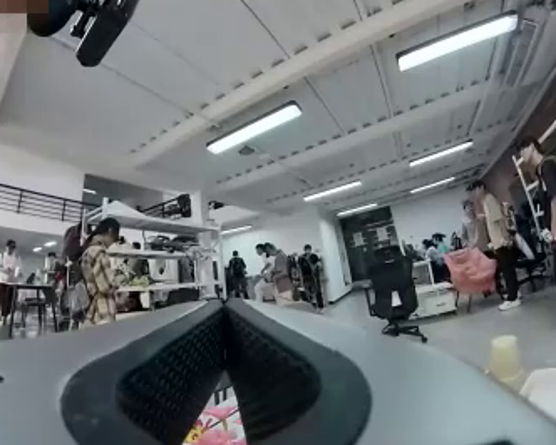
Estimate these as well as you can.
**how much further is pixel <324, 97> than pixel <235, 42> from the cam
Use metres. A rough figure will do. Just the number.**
1.1

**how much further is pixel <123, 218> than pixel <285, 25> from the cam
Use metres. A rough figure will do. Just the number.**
1.1

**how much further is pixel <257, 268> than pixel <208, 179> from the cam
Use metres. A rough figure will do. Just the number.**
0.8

